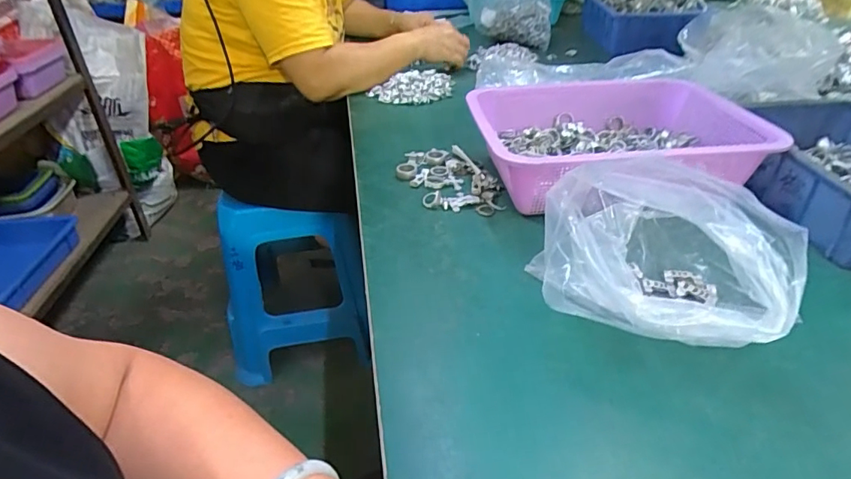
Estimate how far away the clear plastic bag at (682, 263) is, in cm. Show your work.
Edges: (543, 214), (805, 289)
Real span: about 21.0 cm
Span in the image = sqrt((805 - 543)^2 + (289 - 214)^2) = 273 px
Focal length: about 500 px
Distance = focal length * real span / span in the image = 500 * 21.0 / 273 = 38.5 cm
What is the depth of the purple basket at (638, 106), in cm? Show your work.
Edges: (490, 158), (794, 139)
Real span: about 36.0 cm
Span in the image = sqrt((794 - 490)^2 + (158 - 139)^2) = 305 px
Distance = focal length * real span / span in the image = 500 * 36.0 / 305 = 59.0 cm
